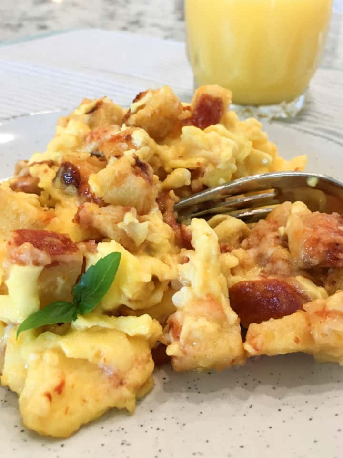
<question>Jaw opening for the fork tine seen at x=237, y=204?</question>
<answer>5 mm</answer>
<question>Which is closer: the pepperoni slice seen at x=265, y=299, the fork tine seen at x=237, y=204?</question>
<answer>the pepperoni slice</answer>
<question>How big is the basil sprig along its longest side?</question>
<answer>41 mm</answer>
